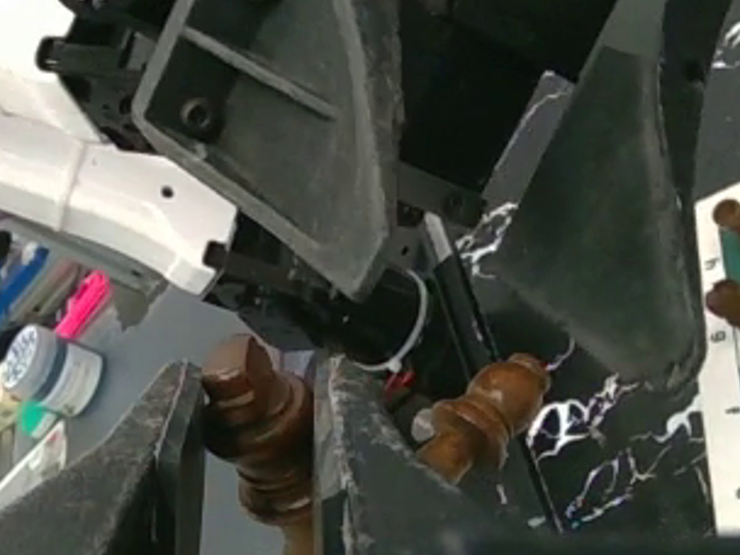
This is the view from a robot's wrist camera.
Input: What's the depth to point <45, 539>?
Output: 8.2cm
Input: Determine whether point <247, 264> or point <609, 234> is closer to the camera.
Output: point <609, 234>
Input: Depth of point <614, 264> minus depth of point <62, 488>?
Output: 12.9cm
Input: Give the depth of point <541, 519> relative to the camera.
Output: 51.2cm
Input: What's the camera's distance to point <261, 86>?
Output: 21.1cm
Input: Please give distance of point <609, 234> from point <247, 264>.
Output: 32.1cm
